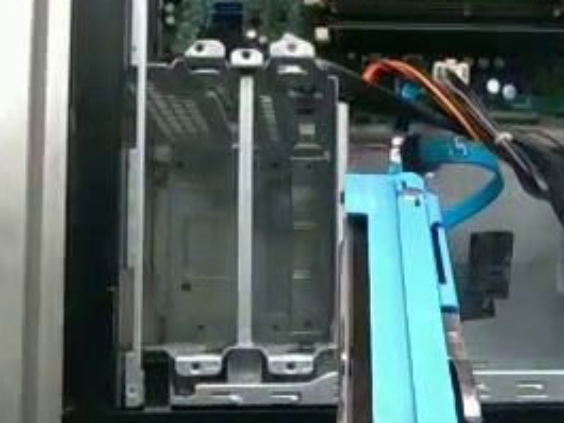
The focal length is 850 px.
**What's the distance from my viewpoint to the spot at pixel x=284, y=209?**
Approx. 48.5 cm

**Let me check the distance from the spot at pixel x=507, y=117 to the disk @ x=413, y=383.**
Approx. 35.0 cm

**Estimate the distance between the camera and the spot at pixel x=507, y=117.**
Approx. 47.8 cm

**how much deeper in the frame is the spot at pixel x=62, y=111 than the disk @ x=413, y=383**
Approx. 34.6 cm

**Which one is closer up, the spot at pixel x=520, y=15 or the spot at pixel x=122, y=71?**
The spot at pixel x=122, y=71

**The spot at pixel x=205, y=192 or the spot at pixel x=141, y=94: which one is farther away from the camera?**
The spot at pixel x=205, y=192

